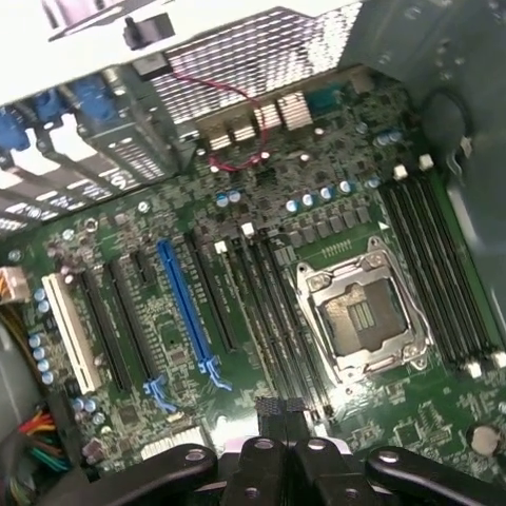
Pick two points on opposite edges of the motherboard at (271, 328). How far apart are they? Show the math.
True span ≈ 30.7 cm
Edge pixels: (72, 402), (468, 256)
Apparent span = √((468 - 72)² + (402 - 256)²) = 422 px
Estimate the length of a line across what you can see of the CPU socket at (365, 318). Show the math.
True span ≈ 8.2 cm
Edge pixels: (345, 261), (383, 369)
Apparent span = √((383 - 345)² + (369 - 261)²) = 114 px
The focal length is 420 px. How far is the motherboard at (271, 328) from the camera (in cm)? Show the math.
Depth = focal length · true span / apparent span = 420 · 30.7 / 422 = 30.6 cm
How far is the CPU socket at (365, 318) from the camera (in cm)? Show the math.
Depth = focal length · true span / apparent span = 420 · 8.2 / 114 = 30.2 cm
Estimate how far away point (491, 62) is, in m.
0.214
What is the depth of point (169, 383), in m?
0.300
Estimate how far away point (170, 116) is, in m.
0.253
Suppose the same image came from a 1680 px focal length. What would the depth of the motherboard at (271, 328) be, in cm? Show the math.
Depth = focal length · true span / apparent span = 1680 · 30.7 / 422 = 122.2 cm
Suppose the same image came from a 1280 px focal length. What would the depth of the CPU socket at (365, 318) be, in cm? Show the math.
Depth = focal length · true span / apparent span = 1280 · 8.2 / 114 = 92.1 cm
